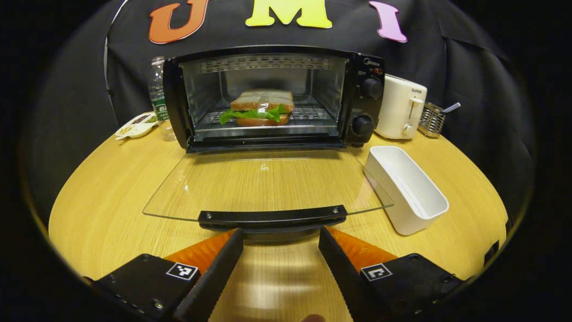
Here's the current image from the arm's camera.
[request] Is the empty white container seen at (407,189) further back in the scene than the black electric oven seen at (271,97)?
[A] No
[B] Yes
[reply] A
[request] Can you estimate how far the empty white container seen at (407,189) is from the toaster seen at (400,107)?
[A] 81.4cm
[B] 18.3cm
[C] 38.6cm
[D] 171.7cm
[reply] B
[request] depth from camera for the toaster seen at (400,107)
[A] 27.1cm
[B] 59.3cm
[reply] A
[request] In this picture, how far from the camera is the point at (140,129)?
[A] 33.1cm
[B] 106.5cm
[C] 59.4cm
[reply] A
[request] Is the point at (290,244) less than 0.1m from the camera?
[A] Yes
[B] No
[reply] B
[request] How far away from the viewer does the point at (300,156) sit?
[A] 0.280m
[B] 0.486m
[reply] A
